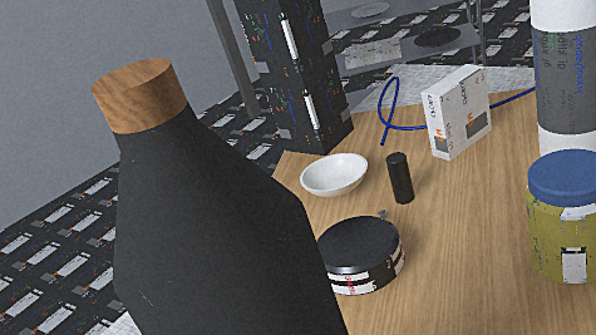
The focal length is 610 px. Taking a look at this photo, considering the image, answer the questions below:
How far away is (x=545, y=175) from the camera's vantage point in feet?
1.52

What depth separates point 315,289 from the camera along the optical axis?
261mm

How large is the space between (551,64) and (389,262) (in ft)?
0.82

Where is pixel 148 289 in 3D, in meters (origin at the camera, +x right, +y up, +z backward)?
(-0.057, -0.047, -0.237)

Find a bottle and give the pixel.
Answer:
(244, 316)

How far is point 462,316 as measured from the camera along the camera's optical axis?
0.49 m

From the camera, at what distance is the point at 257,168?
260 mm

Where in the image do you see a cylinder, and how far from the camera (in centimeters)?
(400, 177), 63.6 centimeters

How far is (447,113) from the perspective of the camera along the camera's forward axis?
2.222 feet

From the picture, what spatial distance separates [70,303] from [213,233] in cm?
227.1

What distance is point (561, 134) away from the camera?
2.004ft

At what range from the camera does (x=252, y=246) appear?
0.24m

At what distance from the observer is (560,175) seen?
1.504 feet

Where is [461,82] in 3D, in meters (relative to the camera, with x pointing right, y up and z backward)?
(0.184, 0.096, -0.678)
